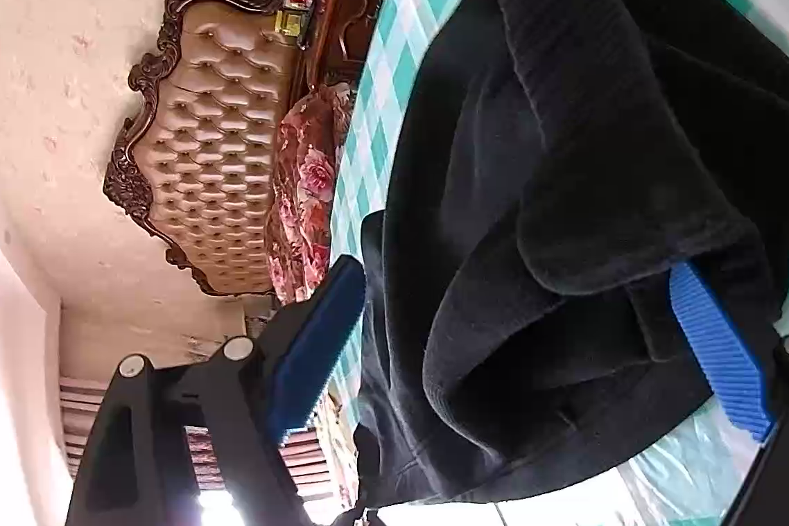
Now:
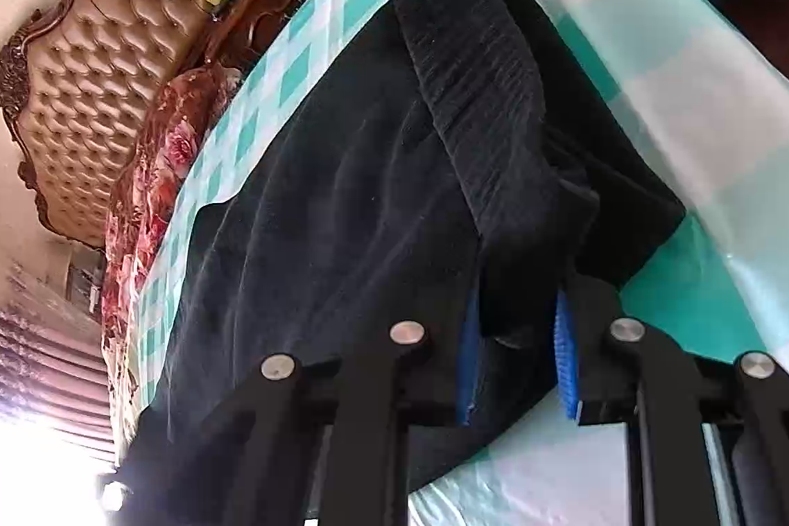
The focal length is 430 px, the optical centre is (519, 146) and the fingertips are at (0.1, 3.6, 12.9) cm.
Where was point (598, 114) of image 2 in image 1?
[743, 35]
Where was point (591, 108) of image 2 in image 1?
[735, 29]
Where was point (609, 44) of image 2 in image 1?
out of view
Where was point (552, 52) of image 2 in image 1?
out of view
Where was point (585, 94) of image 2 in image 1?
[724, 15]
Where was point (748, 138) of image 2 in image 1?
out of view
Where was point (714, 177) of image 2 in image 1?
out of view
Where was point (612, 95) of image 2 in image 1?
[747, 9]
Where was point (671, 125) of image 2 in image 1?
out of view
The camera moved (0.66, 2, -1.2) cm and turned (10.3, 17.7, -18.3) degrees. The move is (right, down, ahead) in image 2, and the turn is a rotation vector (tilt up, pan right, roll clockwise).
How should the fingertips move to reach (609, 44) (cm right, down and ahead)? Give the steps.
In image 1: out of view, so can't triangulate
Depth by eye ≈ 18.2 cm
Right of the camera ≈ 3.9 cm
Down from the camera ≈ -4.5 cm
Offset = (right, down, depth) − fingertips = (3.9, -4.5, 18.2) − (0.1, 3.6, 12.9) = (3.8, -8.1, 5.3) cm
Between the fingers? no
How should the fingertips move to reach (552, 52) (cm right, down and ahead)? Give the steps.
In image 1: out of view, so can't triangulate
Depth by eye ≈ 15.9 cm
Right of the camera = (x − centre x) × depth ÷ focal length = (552 − 519) × 15.9 ÷ 430 = 1.2 cm
Down from the camera = (y − centre y) × depth ÷ focal length = (52 − 146) × 15.9 ÷ 430 = -3.5 cm
Offset = (right, down, depth) − fingertips = (1.2, -3.5, 15.9) − (0.1, 3.6, 12.9) = (1.1, -7.1, 3.0) cm
Between the fingers? no
